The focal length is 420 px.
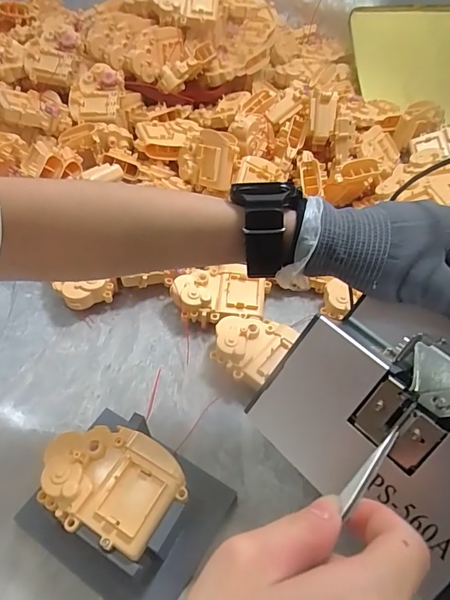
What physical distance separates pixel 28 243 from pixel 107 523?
0.616ft

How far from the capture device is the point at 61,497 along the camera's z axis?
288 millimetres

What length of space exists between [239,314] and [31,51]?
50.9 centimetres

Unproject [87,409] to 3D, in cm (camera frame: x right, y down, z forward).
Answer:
(-12.8, 10.2, 39.1)

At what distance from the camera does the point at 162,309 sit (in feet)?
1.539

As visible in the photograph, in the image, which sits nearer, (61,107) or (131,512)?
(131,512)

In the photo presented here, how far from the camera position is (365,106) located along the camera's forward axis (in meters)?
0.641

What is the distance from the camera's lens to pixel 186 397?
40.1 centimetres

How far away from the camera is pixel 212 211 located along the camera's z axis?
0.248 meters

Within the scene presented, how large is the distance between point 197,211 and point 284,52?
0.636 metres

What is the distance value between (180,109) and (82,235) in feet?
1.479

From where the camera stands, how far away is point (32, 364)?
419 millimetres

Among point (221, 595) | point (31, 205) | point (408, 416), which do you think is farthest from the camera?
point (31, 205)

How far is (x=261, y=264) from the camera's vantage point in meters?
0.274

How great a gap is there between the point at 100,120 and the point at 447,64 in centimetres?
74.4

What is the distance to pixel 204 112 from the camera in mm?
631

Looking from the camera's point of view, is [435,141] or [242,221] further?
[435,141]

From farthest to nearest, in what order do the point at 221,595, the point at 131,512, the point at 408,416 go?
the point at 131,512 → the point at 408,416 → the point at 221,595

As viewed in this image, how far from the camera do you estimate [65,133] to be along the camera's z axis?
571 mm

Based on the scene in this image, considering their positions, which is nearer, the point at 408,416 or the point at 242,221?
the point at 408,416

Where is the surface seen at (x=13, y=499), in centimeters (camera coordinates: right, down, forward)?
(-17.0, 16.0, 33.7)

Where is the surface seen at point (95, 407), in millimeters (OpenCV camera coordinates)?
(-122, 101, 394)

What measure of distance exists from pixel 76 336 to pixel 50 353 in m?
0.031
